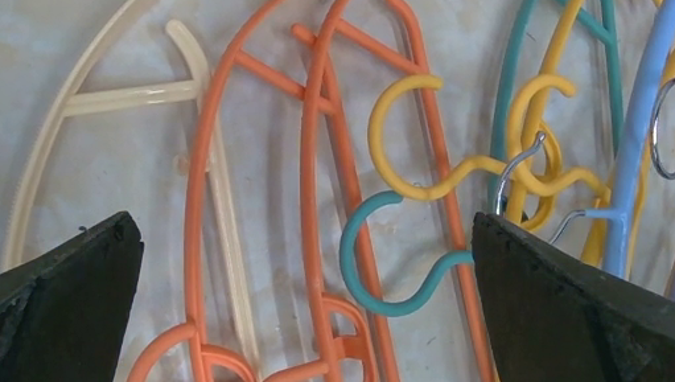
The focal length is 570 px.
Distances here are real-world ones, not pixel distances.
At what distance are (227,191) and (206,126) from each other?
0.032 m

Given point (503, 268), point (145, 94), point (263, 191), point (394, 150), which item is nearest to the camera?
point (503, 268)

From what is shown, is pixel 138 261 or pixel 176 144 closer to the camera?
pixel 138 261

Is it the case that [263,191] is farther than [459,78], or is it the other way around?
[459,78]

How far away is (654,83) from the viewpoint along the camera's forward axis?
285 mm

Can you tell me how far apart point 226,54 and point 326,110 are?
5.5 centimetres

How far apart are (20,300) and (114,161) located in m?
0.174

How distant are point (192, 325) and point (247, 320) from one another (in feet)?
0.118

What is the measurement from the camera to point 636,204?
0.342 meters

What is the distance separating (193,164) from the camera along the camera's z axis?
24.8 centimetres

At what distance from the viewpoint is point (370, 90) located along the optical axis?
297mm

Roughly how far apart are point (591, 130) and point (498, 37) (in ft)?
0.268

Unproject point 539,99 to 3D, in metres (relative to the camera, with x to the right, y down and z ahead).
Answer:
(0.103, -0.047, 0.296)

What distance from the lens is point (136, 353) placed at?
0.835 feet

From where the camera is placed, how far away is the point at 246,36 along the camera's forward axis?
258 mm

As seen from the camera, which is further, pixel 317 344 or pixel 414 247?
pixel 414 247

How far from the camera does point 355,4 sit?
29.5 cm

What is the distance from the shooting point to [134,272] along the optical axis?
0.143 meters

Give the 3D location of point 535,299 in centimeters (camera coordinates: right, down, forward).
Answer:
(3.8, 2.0, 11.2)

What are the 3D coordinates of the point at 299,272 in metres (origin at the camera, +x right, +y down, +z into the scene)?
(-0.019, 0.040, 0.282)

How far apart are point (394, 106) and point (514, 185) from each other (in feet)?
0.244

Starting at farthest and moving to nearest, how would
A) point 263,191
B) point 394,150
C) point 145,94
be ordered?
point 394,150
point 263,191
point 145,94

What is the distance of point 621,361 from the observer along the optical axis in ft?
0.274
